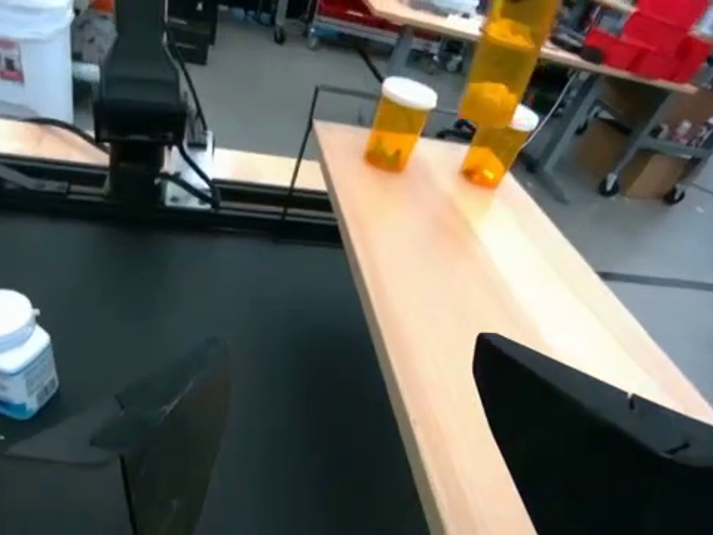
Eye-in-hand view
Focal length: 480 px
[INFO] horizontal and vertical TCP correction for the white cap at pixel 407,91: 71 millimetres right / 55 millimetres up
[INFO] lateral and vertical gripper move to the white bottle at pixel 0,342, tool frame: 195 millimetres left / 87 millimetres down
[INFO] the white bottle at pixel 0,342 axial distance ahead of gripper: 157 millimetres
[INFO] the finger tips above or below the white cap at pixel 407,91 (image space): below
